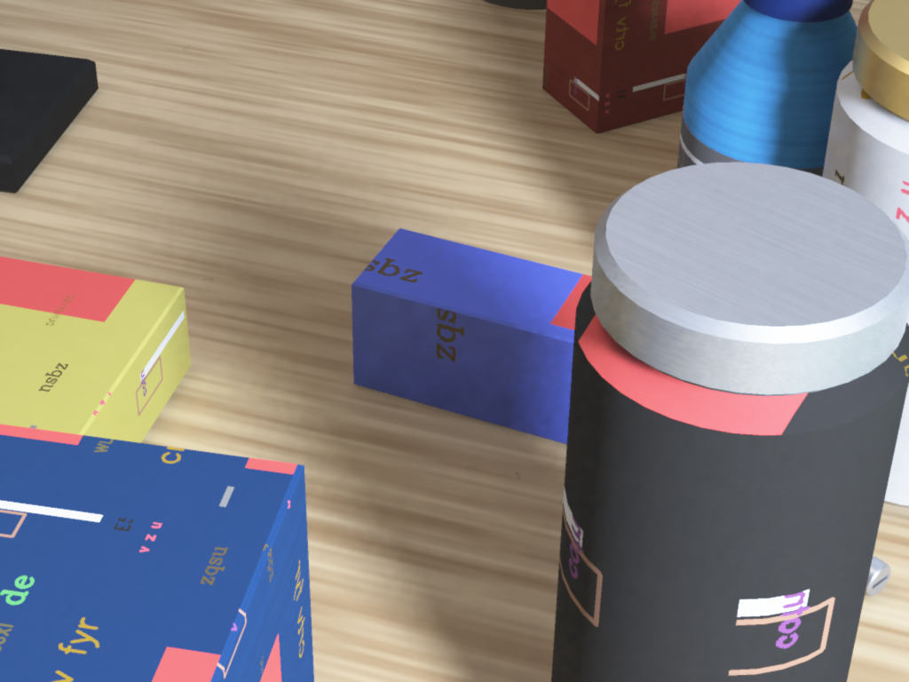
In camera coordinates, the box @ [468, 332] has a depth of 19.7 inches.
From the camera's viewpoint, the farther of the surface at [455, 279] and the jar @ [730, 428] is the surface at [455, 279].
The surface at [313, 567] is at a depth of 18.5 inches.
Along the camera's viewing axis, the surface at [382, 307] is 20.0 inches out.
